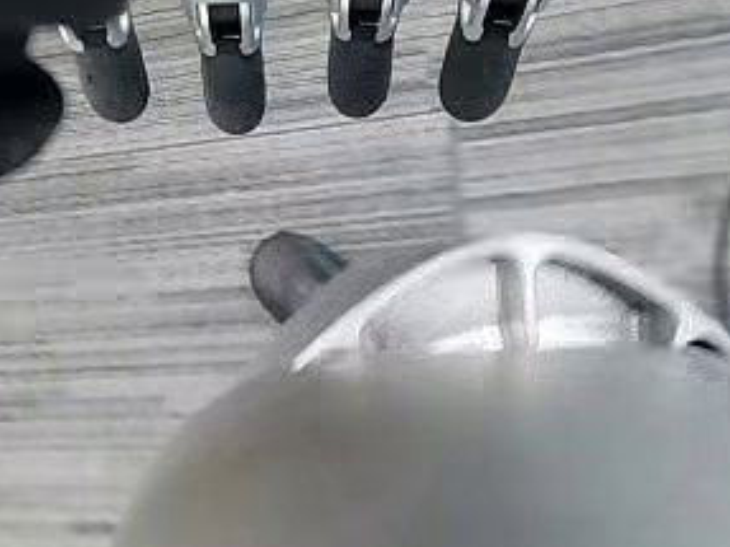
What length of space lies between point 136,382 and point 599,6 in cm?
44.0

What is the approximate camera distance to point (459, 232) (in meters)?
0.610

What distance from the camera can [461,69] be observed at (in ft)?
0.577

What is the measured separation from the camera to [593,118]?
1.988 feet

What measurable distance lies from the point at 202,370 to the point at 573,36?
0.363 m

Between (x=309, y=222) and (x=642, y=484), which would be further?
(x=309, y=222)

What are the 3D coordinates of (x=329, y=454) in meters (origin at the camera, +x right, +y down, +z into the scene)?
(-0.007, 0.035, 0.155)

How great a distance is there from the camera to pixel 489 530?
134 millimetres

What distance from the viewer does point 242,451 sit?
159 millimetres

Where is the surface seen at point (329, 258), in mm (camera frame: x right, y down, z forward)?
(-27, -11, 607)

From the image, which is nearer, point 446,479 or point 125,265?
point 446,479

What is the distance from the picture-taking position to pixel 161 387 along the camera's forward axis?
0.628 meters

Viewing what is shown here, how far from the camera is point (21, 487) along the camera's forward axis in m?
0.638

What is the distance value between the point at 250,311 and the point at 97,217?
0.156 meters

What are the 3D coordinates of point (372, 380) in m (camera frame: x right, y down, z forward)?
(0.001, 0.024, 0.181)

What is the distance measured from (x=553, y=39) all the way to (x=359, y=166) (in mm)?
158

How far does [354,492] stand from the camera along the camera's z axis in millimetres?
144

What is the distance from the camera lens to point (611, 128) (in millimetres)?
604

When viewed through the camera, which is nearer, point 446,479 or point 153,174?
point 446,479

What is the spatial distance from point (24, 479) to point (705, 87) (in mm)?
591

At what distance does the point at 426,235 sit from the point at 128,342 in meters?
0.251
